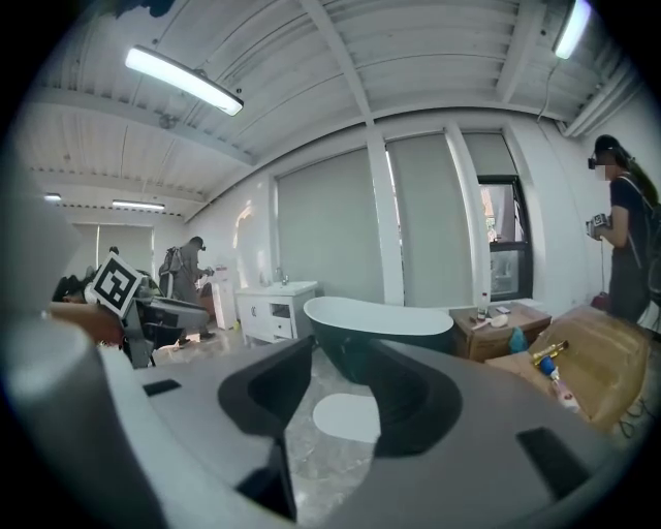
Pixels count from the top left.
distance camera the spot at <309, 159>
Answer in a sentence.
The distance between the lens and the spot at <309, 159> is 2.03 meters.
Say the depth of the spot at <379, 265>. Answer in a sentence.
In camera coordinates, the spot at <379, 265> has a depth of 1.77 meters.
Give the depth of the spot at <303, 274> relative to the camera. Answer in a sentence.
Measured from the camera, the spot at <303, 274> is 2.19 meters away.
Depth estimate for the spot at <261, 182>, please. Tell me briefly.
The spot at <261, 182> sits 2.29 meters from the camera.
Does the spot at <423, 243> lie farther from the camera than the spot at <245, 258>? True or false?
false
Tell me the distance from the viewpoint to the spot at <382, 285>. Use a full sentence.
The camera's distance to the spot at <382, 285> comes out to 1.76 meters.
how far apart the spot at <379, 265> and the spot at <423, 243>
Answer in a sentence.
In the real scene, the spot at <379, 265> and the spot at <423, 243> are separated by 0.55 meters, point to point.
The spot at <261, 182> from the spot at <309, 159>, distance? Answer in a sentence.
Measured point to point, the spot at <261, 182> and the spot at <309, 159> are 0.90 meters apart.
